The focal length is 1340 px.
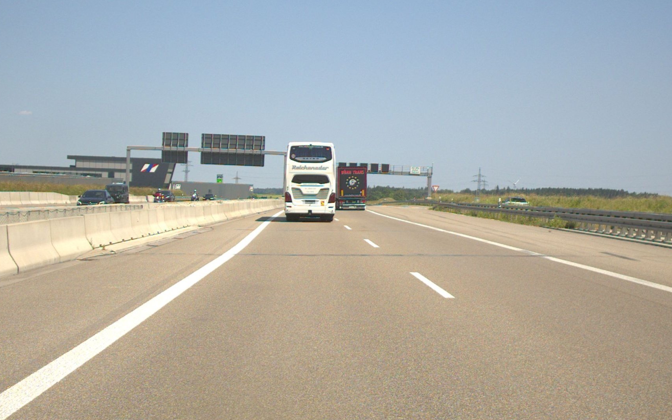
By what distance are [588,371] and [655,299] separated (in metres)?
8.43

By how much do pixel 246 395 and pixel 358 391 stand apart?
2.87ft

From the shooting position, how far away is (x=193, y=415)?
921cm

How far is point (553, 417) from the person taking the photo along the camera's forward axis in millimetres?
9279

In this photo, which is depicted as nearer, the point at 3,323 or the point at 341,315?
the point at 3,323

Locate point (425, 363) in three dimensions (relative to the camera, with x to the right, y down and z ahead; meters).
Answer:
(0.81, 1.37, 12.09)

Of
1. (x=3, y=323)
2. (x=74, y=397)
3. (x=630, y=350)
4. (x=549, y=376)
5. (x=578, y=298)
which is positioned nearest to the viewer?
(x=74, y=397)

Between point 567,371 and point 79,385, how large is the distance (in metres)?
4.19

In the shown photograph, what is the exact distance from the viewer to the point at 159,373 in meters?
11.2

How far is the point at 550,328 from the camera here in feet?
50.4

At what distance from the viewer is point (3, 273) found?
21754mm

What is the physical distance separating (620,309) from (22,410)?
33.9 feet

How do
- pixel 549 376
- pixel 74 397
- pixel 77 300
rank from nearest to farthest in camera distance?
pixel 74 397, pixel 549 376, pixel 77 300

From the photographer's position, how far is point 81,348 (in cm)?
1302

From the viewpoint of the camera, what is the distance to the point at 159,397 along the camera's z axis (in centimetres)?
1006

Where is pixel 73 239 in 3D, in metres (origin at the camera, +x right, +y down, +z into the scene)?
(-5.45, 0.61, 27.92)

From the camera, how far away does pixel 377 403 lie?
9815 millimetres

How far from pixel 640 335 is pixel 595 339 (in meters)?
0.77

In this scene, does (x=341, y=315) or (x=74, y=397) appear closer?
(x=74, y=397)

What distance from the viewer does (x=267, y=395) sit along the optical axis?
10145 mm

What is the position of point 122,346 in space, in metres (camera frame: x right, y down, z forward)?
(-2.08, 1.33, 13.14)

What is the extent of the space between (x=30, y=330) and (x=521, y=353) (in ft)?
17.6

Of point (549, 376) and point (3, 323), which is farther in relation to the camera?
point (3, 323)
